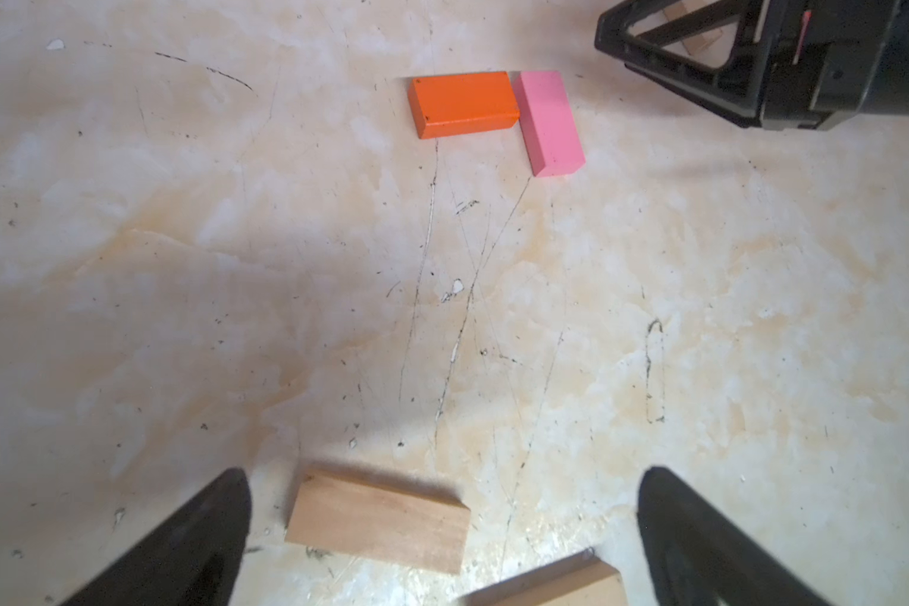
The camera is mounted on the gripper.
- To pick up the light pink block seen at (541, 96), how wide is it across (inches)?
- 1.3 in
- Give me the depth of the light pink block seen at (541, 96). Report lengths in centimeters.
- 24.5 cm
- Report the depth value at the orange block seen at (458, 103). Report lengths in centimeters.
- 22.7 cm
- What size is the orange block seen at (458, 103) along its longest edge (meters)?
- 0.063 m
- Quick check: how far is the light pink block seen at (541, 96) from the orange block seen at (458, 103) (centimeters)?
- 5.6 cm
